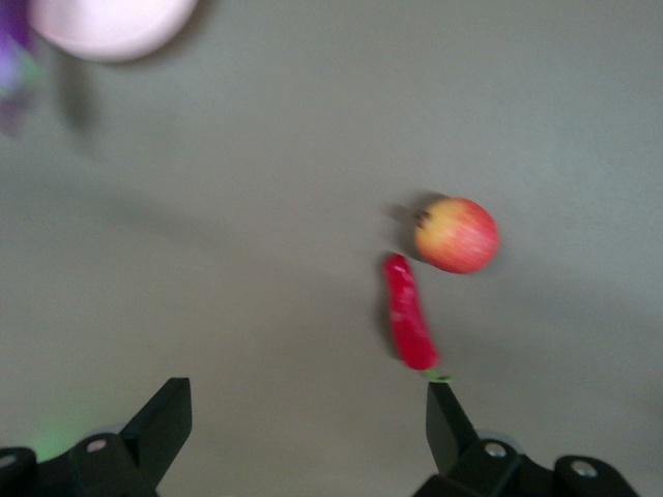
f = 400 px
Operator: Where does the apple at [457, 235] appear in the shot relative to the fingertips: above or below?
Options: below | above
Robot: above
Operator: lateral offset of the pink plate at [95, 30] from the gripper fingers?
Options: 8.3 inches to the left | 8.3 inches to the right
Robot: 8.3 inches to the left
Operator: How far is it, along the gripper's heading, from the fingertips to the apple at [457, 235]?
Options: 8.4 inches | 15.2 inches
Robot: 8.4 inches
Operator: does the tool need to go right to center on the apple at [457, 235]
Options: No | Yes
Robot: Yes
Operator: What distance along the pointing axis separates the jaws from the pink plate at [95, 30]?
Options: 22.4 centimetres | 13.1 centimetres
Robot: 22.4 centimetres
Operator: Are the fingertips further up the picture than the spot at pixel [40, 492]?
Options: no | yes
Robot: yes
